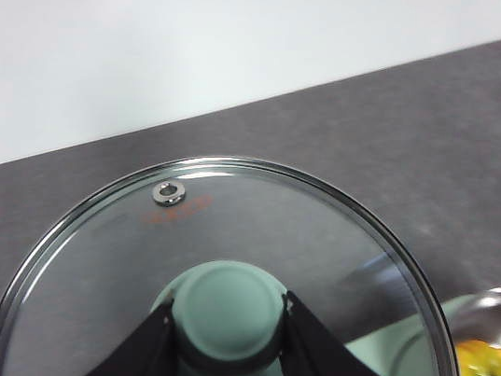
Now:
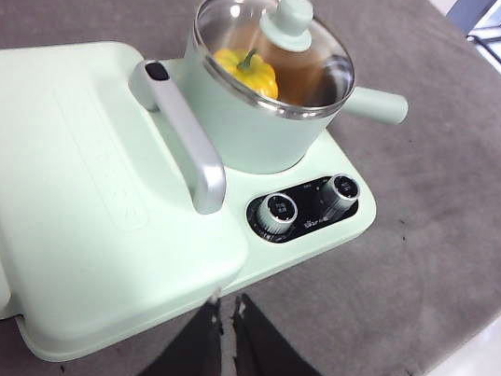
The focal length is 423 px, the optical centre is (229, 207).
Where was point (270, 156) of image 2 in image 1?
out of view
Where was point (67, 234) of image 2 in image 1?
out of view
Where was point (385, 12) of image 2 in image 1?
out of view
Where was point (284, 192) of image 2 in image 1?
out of view
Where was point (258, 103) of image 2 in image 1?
out of view
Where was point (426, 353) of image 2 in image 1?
out of view
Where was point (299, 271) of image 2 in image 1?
out of view
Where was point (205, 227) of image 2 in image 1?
out of view
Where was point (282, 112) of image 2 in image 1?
out of view
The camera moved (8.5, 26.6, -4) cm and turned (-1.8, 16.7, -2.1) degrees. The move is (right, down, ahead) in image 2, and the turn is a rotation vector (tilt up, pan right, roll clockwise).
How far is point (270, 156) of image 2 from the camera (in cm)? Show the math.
Match in image 1: out of view, so can't triangulate
Estimated depth ~ 39.5 cm
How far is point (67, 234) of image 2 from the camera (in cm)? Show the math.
Match in image 1: out of view, so can't triangulate
Estimated depth ~ 28.9 cm
